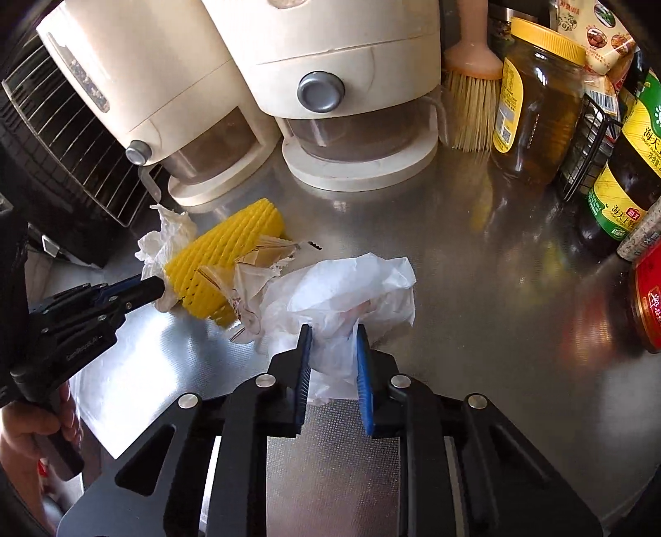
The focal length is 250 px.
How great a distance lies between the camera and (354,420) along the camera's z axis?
12.5cm

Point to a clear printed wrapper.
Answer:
(256, 264)

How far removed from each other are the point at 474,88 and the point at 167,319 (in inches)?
12.56

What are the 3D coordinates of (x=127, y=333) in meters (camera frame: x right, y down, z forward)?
(-0.206, 0.063, 0.193)

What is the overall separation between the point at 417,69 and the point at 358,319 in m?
0.147

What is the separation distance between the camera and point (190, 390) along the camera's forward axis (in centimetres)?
15.4

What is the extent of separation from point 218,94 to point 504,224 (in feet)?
0.829

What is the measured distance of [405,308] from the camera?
11.7 centimetres

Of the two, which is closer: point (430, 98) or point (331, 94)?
point (331, 94)

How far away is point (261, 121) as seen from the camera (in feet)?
0.724

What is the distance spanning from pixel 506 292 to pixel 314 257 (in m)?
0.134

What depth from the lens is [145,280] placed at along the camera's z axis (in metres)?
0.160

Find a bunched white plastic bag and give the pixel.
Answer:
(351, 290)

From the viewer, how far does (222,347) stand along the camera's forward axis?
164mm

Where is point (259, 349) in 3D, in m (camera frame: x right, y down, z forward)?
(-0.045, 0.050, 0.156)

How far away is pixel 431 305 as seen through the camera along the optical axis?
5.70 inches

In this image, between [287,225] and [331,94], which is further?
[287,225]

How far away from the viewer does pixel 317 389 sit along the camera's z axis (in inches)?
4.41

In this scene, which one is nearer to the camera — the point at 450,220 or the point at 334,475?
the point at 334,475
